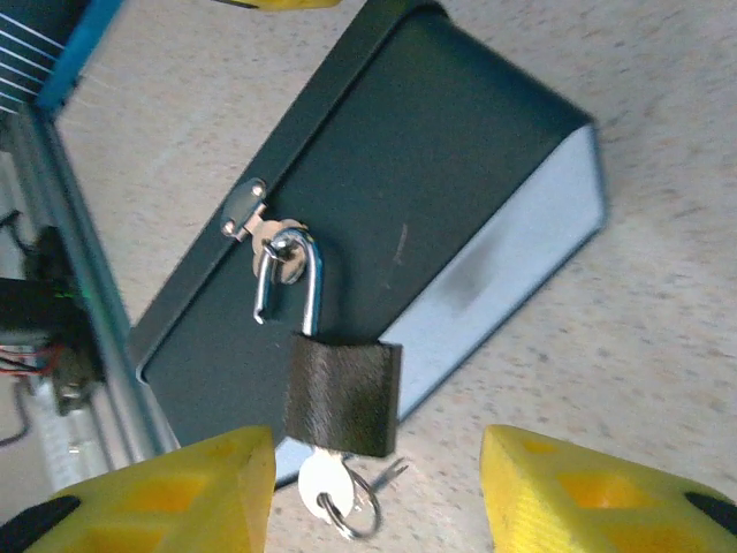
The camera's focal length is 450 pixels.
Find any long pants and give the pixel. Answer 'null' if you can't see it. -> null
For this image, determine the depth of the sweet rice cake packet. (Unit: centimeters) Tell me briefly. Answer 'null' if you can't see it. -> null
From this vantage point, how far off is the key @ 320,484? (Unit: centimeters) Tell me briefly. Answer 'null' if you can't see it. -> Looks like 12.1 cm.
